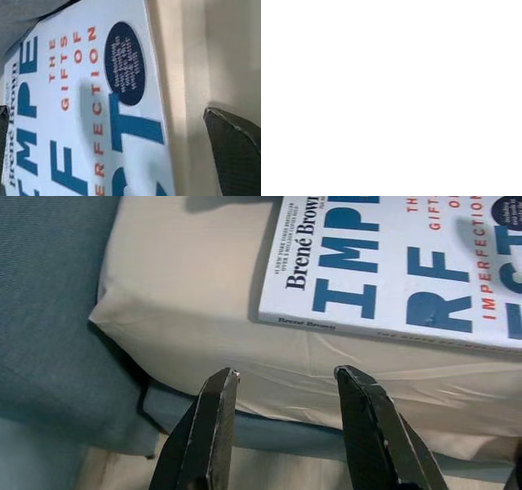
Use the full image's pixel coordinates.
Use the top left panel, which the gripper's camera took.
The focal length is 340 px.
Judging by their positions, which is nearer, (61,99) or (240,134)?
(240,134)

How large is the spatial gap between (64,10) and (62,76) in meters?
0.034

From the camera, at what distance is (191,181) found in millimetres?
115

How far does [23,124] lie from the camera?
22.2cm

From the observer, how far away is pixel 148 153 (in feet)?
0.402

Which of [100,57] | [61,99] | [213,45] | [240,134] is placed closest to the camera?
[240,134]

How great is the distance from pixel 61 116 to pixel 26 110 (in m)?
0.055

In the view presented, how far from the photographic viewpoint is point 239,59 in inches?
4.33

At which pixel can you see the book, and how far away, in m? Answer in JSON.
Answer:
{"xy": [98, 153], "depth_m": 0.149}

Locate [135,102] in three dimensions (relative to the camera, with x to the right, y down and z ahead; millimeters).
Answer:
(2, 2, 126)

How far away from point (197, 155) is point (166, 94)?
2.2cm

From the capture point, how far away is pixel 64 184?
6.88 inches

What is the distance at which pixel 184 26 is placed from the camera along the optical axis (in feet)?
0.368

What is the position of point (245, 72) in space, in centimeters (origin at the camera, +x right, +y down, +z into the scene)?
(3.5, -0.8, 10.9)

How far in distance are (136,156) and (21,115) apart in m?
0.126

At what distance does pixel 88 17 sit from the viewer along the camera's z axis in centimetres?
14.8

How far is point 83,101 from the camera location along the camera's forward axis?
15.6 cm

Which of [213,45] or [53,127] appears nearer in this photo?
[213,45]
